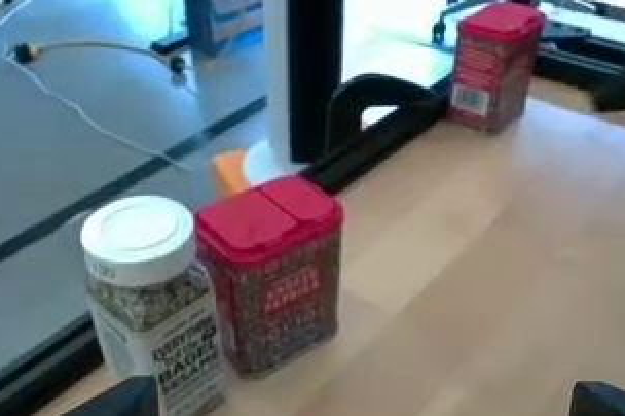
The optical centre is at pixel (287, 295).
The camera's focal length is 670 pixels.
What translation vector, in cm, points from the camera to the white-lidded jar? Axes: x right, y down, z forward.
Answer: (-5.4, -0.6, 25.8)
Suppose the camera sits at the origin with axes x right, y down, z forward. Where, in cm, is the white lid?
Answer: (-5.8, -2.3, 26.0)
